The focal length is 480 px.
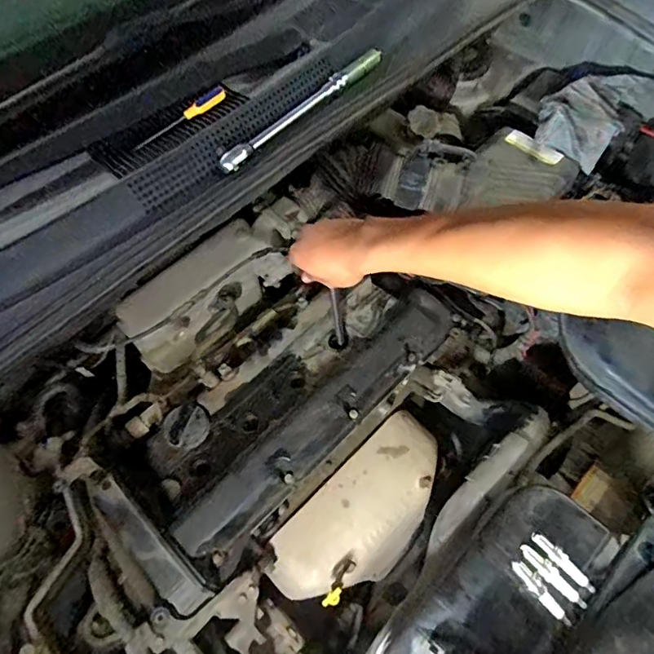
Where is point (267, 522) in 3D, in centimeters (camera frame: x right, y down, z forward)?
(-8.2, 26.9, 66.4)

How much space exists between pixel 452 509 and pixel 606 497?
0.589ft

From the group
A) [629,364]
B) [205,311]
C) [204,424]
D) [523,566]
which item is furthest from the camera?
[205,311]

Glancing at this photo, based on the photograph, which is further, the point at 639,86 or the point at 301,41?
the point at 639,86

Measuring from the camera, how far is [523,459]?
0.593m

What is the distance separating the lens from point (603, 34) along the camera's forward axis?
32.38 inches

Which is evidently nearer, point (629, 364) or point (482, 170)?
point (629, 364)

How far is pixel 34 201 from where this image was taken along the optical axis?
0.568 meters

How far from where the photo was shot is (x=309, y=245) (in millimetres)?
555

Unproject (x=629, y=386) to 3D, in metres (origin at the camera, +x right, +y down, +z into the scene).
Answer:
(0.365, 0.071, 0.583)

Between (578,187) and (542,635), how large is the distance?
68.6 cm

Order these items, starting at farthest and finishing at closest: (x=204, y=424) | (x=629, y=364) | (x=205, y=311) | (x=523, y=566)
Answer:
(x=205, y=311)
(x=204, y=424)
(x=629, y=364)
(x=523, y=566)

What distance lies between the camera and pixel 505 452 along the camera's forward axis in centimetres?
61.3

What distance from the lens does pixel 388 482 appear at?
2.398 ft

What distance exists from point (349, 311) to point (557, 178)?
417 mm

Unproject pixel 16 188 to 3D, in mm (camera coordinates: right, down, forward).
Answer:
(-364, -162, 566)

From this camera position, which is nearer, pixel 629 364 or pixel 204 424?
pixel 629 364

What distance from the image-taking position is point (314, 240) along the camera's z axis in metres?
0.550

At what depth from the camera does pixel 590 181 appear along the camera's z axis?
0.825m

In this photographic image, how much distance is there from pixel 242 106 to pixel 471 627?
0.654 meters

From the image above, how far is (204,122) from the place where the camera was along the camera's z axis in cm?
61.2

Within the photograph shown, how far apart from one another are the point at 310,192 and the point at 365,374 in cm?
32.6

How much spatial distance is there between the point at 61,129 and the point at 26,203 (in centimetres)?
9.7
